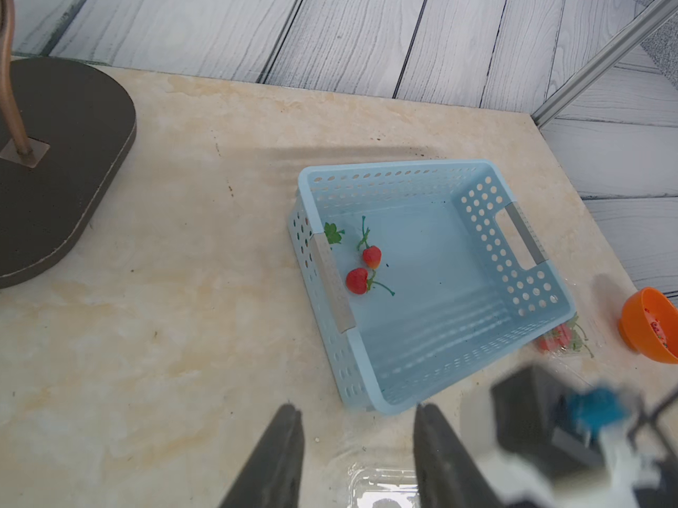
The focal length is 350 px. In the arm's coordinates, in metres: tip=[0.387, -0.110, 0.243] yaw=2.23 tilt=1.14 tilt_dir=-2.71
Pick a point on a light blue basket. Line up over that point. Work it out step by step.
Light blue basket: pixel (468, 307)
Where the gripper would land: (212, 450)
Offset right in the image ≈ 0.273 m
Offset up in the image ≈ 0.143 m
Image right, in the arm's axes = (cos(yaw), sin(yaw)) = (cos(2.23), sin(2.23)) = (-0.612, 0.790)
Image up, in the arm's axes = (-sin(yaw), cos(yaw)) = (-0.790, -0.612)
Move = offset right * image right + offset up * image up = 0.273 * (-0.612, 0.790) + 0.143 * (-0.790, -0.612) = (-0.280, 0.128) m
Target = tip + move = (0.387, -0.110) + (-0.280, 0.128) = (0.107, 0.018) m
Length of the move = sqrt((-0.280)^2 + 0.128^2) = 0.308 m
Lined up to begin with (within 0.02 m)? 0.308 >= 0.02, so no
